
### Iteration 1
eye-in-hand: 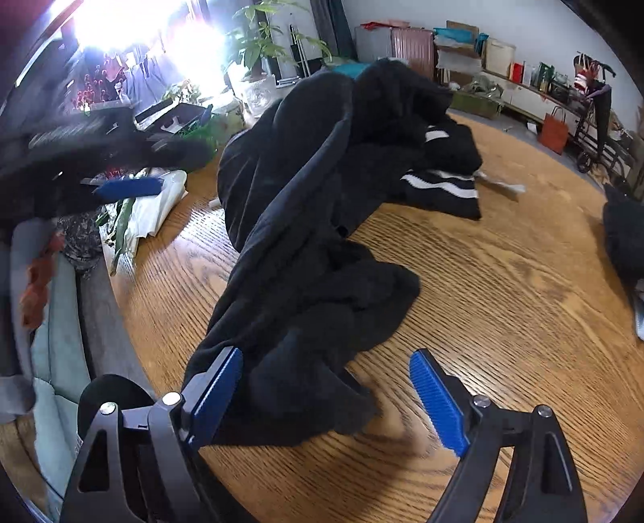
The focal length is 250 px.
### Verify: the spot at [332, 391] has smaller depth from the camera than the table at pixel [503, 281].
Yes.


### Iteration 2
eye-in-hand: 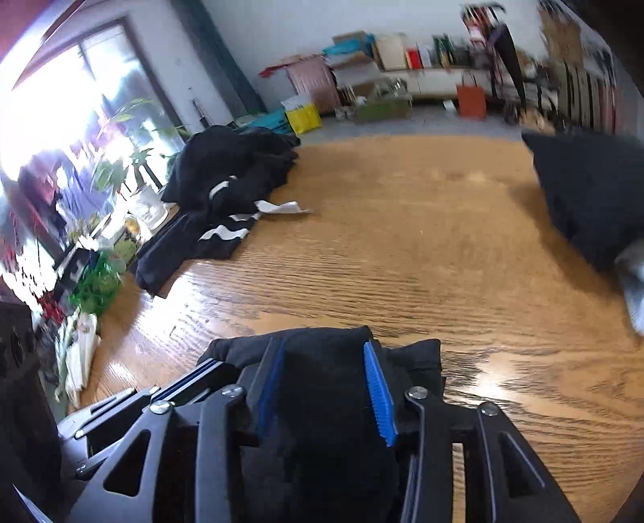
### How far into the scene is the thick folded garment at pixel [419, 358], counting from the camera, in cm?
12.4 centimeters.

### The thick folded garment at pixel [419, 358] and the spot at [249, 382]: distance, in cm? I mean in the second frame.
8.9 centimeters.

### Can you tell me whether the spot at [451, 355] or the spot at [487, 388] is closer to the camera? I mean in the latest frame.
The spot at [487, 388].

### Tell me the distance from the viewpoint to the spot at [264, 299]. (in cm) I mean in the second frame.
22.5 centimeters.

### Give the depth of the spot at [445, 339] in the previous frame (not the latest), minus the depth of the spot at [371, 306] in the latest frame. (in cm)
-2.5 centimeters.

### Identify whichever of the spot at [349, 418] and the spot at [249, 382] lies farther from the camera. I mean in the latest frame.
The spot at [349, 418].

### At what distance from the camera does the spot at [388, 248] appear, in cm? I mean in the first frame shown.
21.0 centimeters.

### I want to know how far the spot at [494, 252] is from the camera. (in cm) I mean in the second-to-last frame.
19.2 centimeters.

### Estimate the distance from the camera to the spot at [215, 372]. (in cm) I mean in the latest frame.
10.3 centimeters.

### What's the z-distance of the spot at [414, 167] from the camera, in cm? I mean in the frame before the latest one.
24.7 centimeters.

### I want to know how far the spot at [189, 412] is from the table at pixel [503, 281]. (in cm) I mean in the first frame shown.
23.4 centimeters.

